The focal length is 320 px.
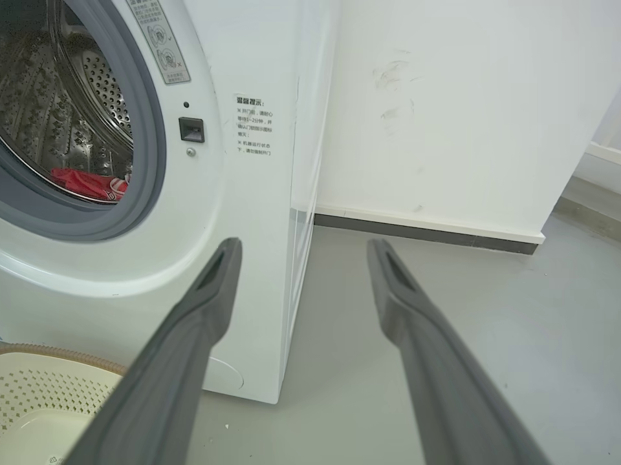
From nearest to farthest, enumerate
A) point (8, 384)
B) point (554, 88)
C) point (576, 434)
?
point (8, 384) → point (576, 434) → point (554, 88)

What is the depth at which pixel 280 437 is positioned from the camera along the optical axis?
1.716 feet

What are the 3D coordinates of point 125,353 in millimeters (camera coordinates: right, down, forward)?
(-304, 200, 507)

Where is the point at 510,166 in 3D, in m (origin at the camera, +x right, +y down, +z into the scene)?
(0.531, -0.176, 0.851)

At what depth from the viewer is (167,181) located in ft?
1.081

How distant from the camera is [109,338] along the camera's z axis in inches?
19.18

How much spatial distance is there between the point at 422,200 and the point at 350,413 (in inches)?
24.23

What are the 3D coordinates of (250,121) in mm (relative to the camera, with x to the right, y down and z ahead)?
(-50, -93, 261)

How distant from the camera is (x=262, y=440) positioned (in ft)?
1.697

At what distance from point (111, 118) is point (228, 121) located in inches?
24.05

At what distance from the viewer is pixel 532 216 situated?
3.025 ft

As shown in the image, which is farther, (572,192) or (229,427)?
(572,192)

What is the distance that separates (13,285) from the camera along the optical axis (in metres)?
0.444

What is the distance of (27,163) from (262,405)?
550mm

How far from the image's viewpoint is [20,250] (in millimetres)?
427

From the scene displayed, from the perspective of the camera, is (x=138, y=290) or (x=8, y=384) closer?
(x=138, y=290)

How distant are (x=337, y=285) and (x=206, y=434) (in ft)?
1.461

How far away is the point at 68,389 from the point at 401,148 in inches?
34.67

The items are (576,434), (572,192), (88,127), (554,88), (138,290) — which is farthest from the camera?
(572,192)

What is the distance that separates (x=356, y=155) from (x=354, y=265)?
12.14 inches

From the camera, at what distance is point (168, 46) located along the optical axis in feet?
0.829

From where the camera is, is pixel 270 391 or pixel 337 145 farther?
pixel 337 145

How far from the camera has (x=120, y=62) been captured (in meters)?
0.261
